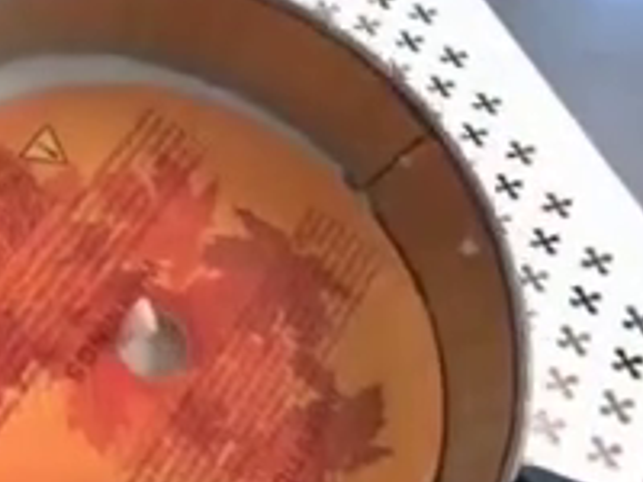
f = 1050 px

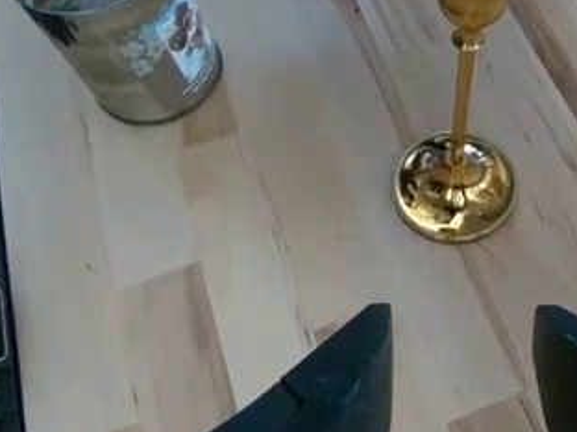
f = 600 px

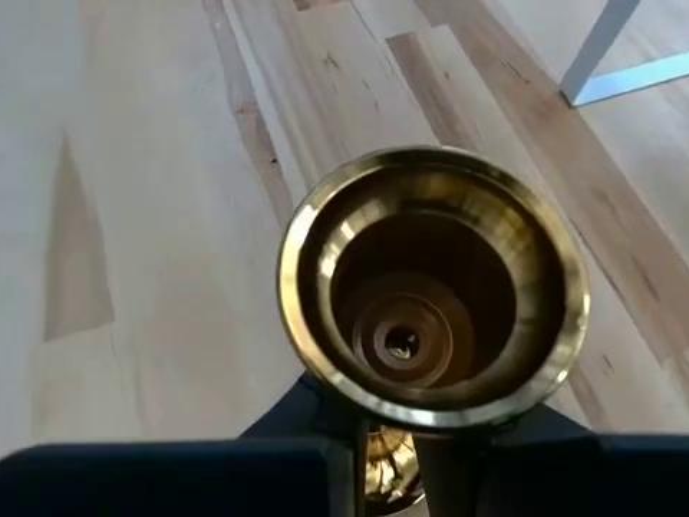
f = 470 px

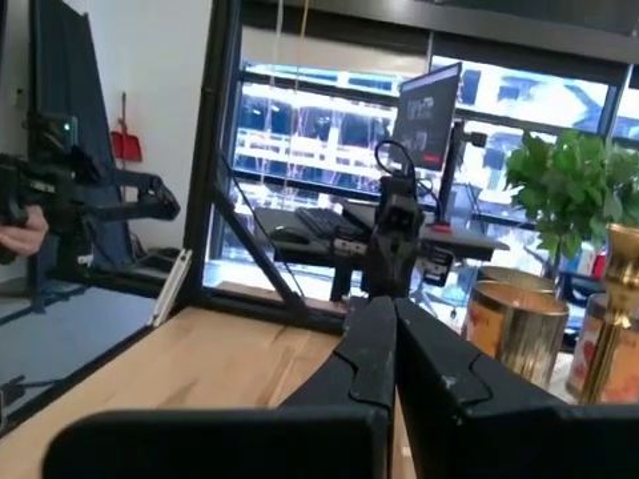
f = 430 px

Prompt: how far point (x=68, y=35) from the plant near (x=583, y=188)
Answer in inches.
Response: 136.0 inches

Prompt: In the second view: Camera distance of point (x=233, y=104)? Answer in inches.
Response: 14.4 inches

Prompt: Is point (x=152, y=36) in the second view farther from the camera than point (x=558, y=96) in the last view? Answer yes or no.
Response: no

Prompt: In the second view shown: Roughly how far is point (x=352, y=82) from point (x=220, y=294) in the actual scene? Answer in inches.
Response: 5.7 inches

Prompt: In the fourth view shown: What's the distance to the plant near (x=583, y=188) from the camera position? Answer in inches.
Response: 21.3 inches

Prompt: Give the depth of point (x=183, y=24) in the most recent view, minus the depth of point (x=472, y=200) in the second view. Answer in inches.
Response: 123.3 inches

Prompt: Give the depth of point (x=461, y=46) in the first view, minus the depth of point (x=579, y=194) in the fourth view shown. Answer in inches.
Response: -10.3 inches

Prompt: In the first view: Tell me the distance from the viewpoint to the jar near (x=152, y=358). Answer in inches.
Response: 4.5 inches

